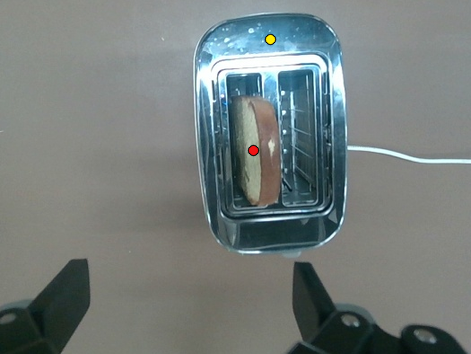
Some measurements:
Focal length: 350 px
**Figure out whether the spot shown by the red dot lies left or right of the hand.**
right

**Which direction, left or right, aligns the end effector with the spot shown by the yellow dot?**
right

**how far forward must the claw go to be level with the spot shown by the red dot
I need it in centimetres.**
16.7 centimetres

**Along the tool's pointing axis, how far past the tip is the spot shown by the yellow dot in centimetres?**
19.4 centimetres

